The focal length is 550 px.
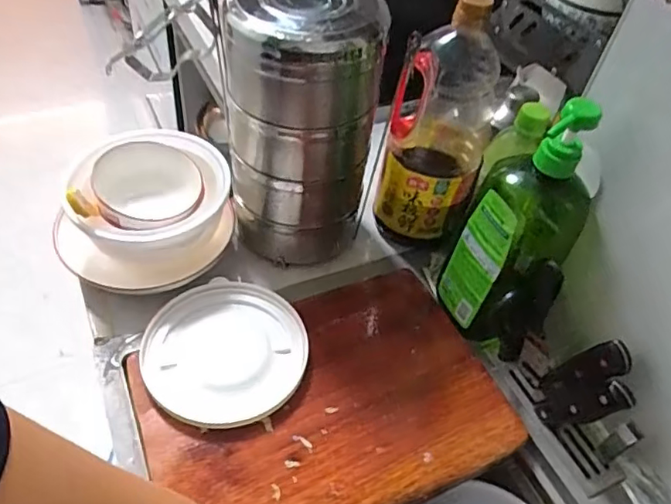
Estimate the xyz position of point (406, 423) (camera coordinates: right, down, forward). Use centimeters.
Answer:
(6.9, 16.6, 54.0)

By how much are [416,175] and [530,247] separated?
163 mm

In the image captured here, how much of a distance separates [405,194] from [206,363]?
0.287 meters

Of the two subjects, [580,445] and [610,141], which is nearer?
[610,141]

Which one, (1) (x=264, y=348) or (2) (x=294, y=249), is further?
(2) (x=294, y=249)

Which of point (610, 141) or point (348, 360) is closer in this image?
point (610, 141)

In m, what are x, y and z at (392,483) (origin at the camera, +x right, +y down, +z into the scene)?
(0.051, 0.207, 0.498)

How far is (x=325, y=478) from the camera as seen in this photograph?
1.628ft

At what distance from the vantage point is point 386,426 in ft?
1.763

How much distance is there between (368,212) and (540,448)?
328 mm

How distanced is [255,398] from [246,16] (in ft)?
1.147

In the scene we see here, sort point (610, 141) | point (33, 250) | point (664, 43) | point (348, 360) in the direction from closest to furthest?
1. point (664, 43)
2. point (610, 141)
3. point (348, 360)
4. point (33, 250)

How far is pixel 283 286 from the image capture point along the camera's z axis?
0.650m

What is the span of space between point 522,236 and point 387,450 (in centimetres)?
23.2

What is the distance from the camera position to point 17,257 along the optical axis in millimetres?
1633

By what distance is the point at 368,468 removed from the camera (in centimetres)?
50.6

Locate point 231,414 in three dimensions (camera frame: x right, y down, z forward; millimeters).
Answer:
(-98, 153, 521)

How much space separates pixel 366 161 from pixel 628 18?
0.904 feet

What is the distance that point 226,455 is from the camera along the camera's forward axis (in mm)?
499

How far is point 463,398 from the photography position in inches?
22.29

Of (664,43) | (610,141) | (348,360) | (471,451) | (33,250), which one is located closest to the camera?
(664,43)

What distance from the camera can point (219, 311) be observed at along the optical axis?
0.600 metres

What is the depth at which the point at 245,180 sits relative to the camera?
1.985 ft
